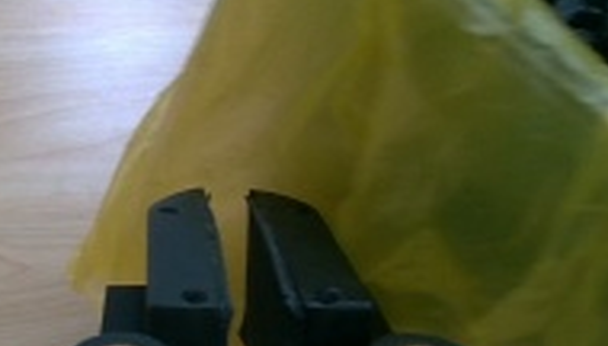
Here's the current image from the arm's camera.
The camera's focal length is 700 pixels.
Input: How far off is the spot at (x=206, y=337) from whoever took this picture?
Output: 3.0 inches
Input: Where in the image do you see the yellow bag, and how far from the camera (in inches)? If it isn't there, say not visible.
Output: (x=484, y=161), 3.7 inches
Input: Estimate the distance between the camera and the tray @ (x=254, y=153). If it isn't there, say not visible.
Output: not visible
